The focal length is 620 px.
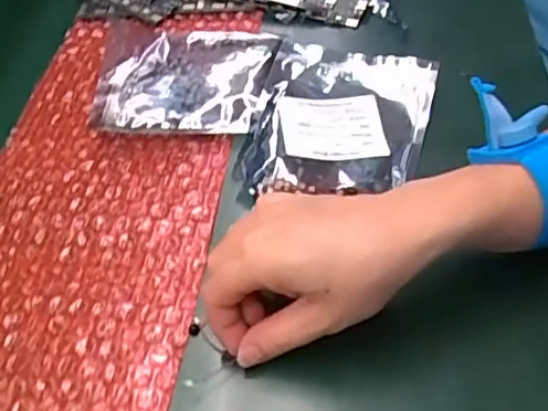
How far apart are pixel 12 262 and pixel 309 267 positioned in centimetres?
17.2

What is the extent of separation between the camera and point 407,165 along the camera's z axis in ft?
1.12

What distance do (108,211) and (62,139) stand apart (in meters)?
0.07

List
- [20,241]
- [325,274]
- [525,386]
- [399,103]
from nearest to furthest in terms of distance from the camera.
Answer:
[325,274] < [525,386] < [20,241] < [399,103]

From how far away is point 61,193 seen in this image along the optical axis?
0.35m

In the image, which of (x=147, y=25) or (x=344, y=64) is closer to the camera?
(x=344, y=64)

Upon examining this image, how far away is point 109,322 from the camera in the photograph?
0.29 metres

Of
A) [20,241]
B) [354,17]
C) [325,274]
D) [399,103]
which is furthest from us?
[354,17]

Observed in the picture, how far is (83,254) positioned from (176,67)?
0.14m

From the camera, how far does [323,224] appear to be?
245 mm

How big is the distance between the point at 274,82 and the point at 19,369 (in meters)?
0.21

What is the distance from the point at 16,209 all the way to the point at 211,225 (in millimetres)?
110

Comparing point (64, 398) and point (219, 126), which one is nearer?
point (64, 398)

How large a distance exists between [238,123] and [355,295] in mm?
162

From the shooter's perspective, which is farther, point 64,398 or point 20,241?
point 20,241

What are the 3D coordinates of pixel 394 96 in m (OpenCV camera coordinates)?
(0.072, -0.065, 0.368)

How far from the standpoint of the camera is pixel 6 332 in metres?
0.29

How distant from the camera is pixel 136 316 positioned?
295 mm

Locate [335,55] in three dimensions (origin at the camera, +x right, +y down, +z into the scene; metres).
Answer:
(0.039, -0.094, 0.390)

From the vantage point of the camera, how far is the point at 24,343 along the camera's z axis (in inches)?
11.36

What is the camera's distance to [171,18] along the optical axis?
1.493 ft

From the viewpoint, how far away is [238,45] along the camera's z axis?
41.0 centimetres

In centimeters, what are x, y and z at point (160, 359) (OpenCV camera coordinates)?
(-5.1, 6.9, 28.0)
